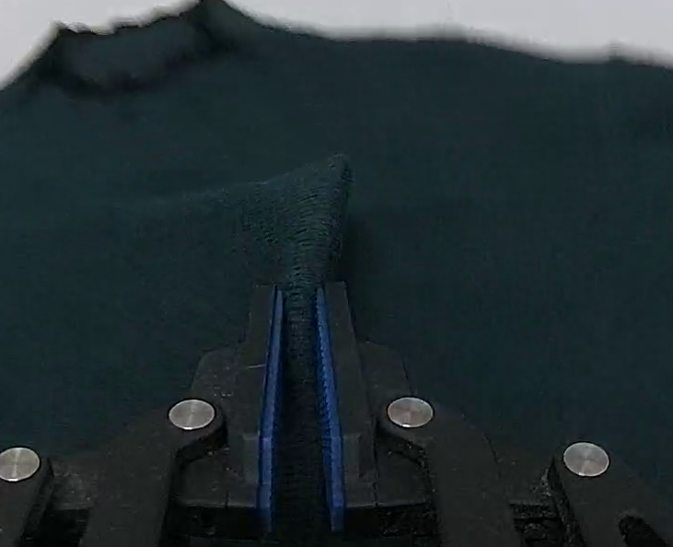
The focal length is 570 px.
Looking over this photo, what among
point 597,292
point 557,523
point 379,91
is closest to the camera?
point 557,523

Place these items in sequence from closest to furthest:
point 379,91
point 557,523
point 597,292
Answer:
point 557,523 < point 597,292 < point 379,91

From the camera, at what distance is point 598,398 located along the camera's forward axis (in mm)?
135

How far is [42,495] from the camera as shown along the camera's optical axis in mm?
68

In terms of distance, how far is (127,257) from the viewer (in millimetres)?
173

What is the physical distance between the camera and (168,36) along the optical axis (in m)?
0.213

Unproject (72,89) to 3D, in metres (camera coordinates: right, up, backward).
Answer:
(-0.114, 0.076, -0.218)

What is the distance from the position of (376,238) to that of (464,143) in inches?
1.68

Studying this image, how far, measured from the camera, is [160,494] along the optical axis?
2.74 inches

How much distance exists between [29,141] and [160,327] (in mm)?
114

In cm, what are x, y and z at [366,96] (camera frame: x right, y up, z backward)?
(1.1, 6.0, -18.7)

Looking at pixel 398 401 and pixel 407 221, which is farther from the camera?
pixel 407 221

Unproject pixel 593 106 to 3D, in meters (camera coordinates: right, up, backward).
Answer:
(0.086, 0.051, -0.169)

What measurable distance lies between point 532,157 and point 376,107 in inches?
2.16

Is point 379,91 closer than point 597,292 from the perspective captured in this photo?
No

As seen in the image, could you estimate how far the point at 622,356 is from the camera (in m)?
0.137

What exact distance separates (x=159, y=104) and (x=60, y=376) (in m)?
0.108

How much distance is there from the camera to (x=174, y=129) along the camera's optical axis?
0.648 feet

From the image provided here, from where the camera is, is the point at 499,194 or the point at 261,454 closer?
the point at 261,454

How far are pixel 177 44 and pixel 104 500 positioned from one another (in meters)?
0.192

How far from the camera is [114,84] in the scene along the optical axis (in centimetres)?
21.1

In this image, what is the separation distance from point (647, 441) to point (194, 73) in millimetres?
199

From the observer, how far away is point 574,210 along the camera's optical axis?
0.509ft
